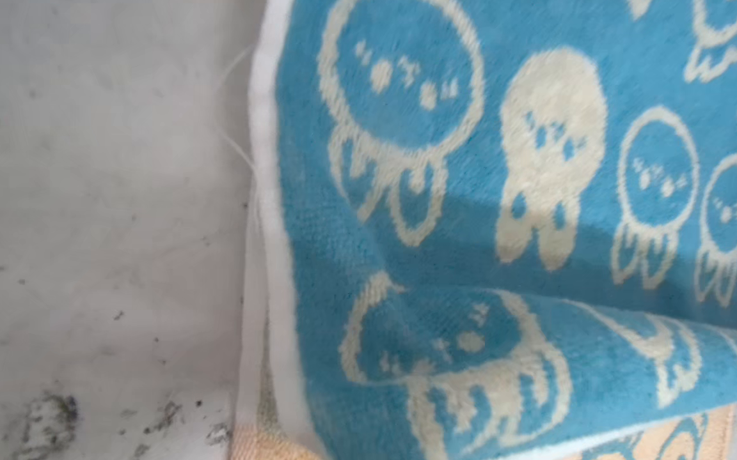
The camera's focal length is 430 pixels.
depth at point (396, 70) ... 12.1cm
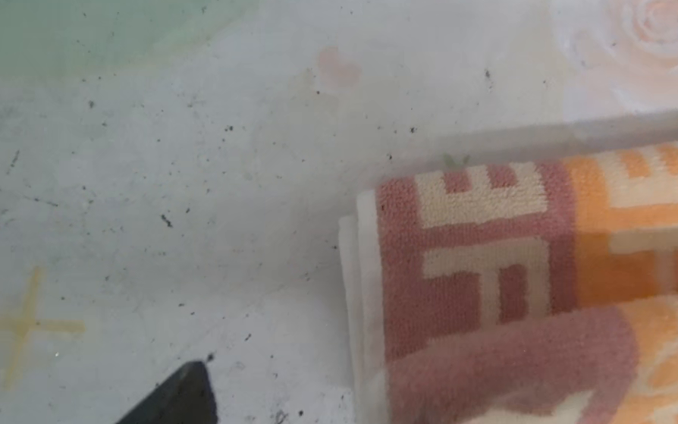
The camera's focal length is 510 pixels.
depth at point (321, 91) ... 18.8cm
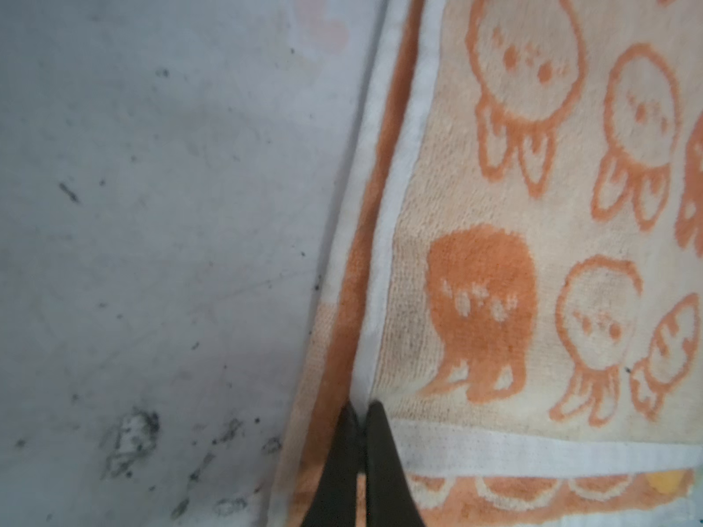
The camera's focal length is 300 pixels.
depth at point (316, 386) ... 9.3cm
